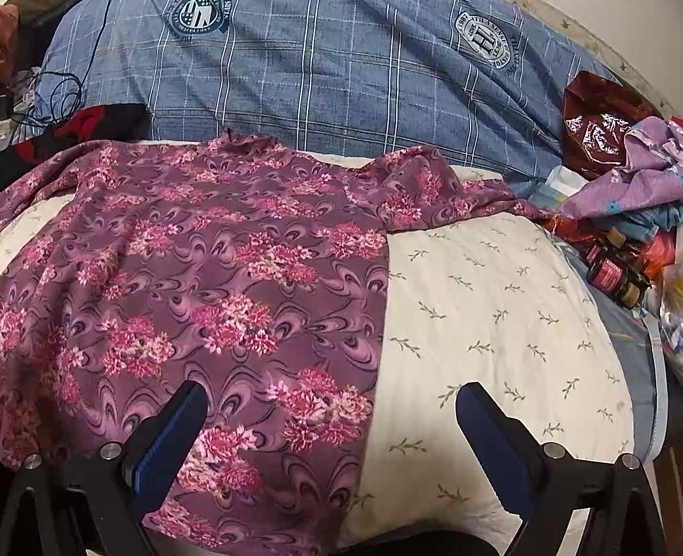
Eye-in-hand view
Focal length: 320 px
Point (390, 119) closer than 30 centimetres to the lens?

no

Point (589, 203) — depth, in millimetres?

About 392 millimetres from the camera.

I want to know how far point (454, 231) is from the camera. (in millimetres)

Around 379 millimetres.

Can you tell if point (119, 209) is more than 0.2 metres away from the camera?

yes

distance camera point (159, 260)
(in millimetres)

Maybe 262 millimetres.

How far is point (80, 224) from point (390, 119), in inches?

~19.3 inches

